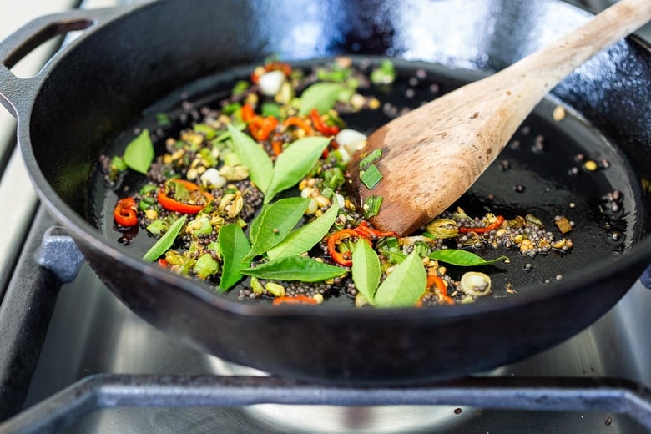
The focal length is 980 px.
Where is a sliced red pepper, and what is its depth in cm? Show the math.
Pixel: (182, 205)
Opposite edges: (156, 196), (211, 200)
Apparent span = sqrt((211 - 156)^2 + (200 - 196)^2) = 55 px
Physical span: about 2.2 cm
Distance from the camera = focal length * physical span / apparent span = 980 * 2.2 / 55 = 39.2 cm
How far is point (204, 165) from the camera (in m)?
0.415
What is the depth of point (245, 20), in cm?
46.7
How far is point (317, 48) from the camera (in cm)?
48.4
